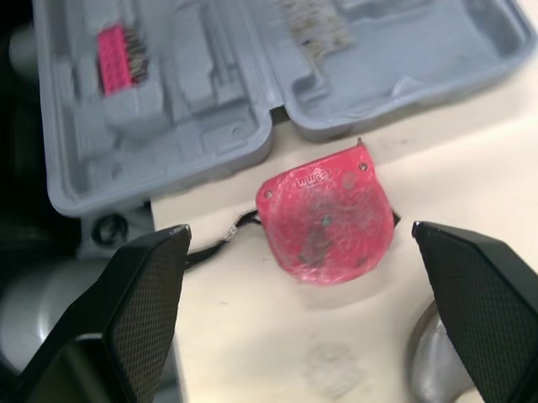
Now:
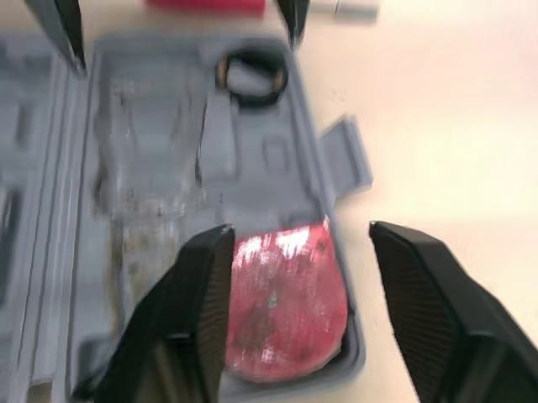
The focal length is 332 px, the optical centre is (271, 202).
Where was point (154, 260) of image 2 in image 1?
[321, 33]
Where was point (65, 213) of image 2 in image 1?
[240, 12]
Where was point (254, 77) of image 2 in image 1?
out of view
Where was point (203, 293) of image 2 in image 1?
on the gripper
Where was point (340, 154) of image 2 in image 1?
out of view
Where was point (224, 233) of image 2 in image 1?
on the gripper
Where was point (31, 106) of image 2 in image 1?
out of view
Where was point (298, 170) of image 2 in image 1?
out of view
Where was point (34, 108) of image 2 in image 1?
out of view
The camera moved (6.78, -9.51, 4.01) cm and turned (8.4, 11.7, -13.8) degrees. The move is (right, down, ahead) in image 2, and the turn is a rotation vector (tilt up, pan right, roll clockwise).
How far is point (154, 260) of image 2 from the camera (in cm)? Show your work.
In image 1: (321, 33)
Lens distortion: small
With the camera's turn undone = (321, 33) rotated by (-8.4, -11.7, 13.8) degrees = (283, 100)
Shift in y = 100 - 260 = -160 px
Pixels from centre = 100 - 202 = -102 px
Depth = (focal length · move down - pixels from centre · move ahead) / shift = (332 · (-9.51) - (-102) · 4.01) / (-160) = (-3157.32 - (-409.02)) / (-160) = -2748.3 / (-160) = 17.2 cm
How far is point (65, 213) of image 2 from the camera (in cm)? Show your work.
In image 1: (240, 12)
Lens distortion: small
With the camera's turn undone = (240, 12) rotated by (-8.4, -11.7, 13.8) degrees = (214, 58)
Shift in y = 58 - 213 = -155 px
Pixels from centre = 58 - 202 = -144 px
Depth = (focal length · move down - pixels from centre · move ahead) / shift = (332 · (-9.51) - (-144) · 4.01) / (-155) = (-3157.32 - (-577.44)) / (-155) = -2579.88 / (-155) = 16.6 cm
